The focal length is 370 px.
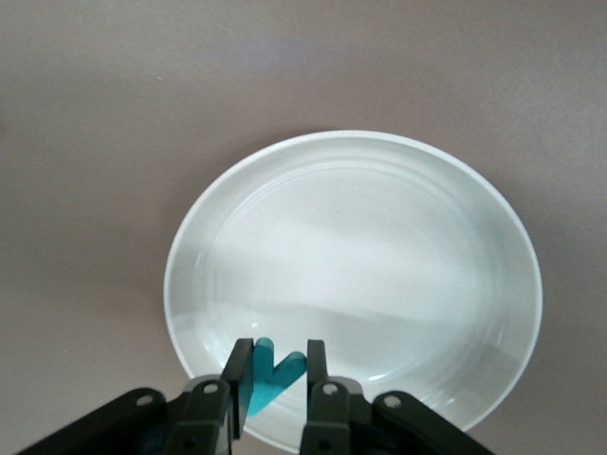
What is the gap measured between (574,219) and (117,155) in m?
0.252

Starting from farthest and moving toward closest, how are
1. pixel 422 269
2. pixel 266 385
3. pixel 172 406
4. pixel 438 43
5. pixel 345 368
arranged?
pixel 345 368
pixel 422 269
pixel 438 43
pixel 266 385
pixel 172 406

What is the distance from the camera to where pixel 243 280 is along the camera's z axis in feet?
0.707

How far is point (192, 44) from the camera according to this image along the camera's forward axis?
184 mm

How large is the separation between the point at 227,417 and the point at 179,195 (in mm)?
132

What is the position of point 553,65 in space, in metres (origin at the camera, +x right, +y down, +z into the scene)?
(0.118, -0.078, 0.173)

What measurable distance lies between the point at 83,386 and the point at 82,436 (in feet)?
0.650

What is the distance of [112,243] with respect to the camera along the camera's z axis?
8.73 inches

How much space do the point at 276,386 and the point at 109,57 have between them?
18.3 cm

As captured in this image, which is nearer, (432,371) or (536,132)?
(536,132)

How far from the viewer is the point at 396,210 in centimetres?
19.5

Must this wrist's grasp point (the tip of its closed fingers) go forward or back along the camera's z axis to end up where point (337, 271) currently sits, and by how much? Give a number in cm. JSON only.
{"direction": "forward", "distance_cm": 4.6}

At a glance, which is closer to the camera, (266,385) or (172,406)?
(172,406)

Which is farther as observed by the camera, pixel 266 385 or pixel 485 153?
pixel 485 153

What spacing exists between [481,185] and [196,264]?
15.2cm

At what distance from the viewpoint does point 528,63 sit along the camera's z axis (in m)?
0.174

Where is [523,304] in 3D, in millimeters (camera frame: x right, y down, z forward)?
(112, 39, 189)

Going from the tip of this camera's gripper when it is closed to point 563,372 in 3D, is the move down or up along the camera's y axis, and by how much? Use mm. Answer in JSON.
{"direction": "down", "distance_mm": 27}

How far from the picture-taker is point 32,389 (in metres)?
0.262

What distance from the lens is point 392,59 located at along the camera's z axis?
0.178 m

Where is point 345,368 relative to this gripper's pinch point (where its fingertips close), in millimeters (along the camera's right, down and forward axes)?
(36, 28, 65)

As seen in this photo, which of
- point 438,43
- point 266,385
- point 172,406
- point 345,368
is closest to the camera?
point 172,406

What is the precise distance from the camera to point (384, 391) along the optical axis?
23.0 cm

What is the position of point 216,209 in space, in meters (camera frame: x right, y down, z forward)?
(-0.046, -0.010, 0.190)

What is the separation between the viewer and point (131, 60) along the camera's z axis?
0.620 ft

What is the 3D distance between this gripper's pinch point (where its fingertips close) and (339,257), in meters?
0.068
